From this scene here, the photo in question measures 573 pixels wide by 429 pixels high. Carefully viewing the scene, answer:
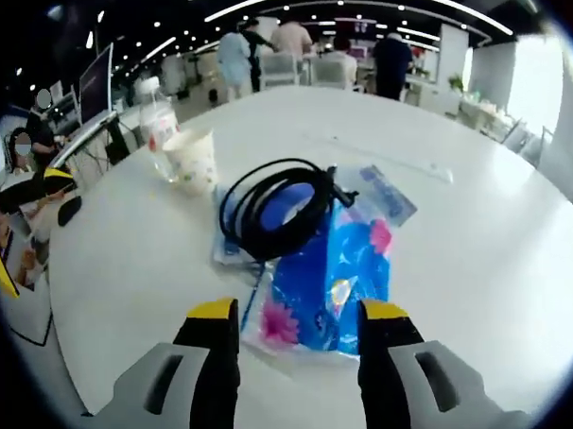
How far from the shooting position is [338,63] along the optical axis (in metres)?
1.670

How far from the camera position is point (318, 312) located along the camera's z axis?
0.109m

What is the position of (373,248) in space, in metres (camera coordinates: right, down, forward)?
(0.074, 0.029, 0.159)

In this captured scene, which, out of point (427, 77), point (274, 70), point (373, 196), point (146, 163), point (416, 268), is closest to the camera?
point (416, 268)

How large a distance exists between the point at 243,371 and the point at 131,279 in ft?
0.520

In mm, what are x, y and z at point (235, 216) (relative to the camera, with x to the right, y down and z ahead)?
(-53, 2, 205)

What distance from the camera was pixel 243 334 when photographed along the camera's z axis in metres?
0.127

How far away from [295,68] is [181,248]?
2.496 meters

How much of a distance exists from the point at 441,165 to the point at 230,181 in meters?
0.372

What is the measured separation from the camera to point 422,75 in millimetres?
3247

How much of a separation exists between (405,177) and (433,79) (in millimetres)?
5668

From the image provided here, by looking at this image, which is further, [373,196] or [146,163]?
[146,163]

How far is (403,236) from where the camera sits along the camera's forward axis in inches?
7.37

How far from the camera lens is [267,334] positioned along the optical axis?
0.120 meters

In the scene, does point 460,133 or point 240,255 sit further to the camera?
point 460,133

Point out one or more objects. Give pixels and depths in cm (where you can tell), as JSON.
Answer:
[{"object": "white worktop", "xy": [481, 247]}, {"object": "paper cup", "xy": [190, 160], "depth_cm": 21.5}, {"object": "plastic bottle", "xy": [158, 132], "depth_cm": 22.9}, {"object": "blue packet", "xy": [335, 275], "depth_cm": 12.6}, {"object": "coiled black cable", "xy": [273, 214]}]

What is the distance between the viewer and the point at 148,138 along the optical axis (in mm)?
229

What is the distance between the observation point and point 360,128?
0.398m
